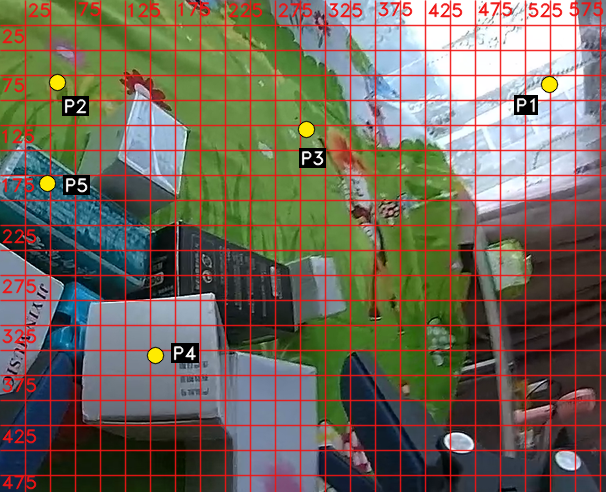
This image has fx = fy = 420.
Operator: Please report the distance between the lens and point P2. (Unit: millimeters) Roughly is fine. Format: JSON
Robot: {"result_mm": 177}
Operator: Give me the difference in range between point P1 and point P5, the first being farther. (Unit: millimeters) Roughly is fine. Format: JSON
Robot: {"result_mm": 615}
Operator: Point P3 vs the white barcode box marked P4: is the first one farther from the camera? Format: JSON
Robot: {"result": true}
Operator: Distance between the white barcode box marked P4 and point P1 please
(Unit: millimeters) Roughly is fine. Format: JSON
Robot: {"result_mm": 934}
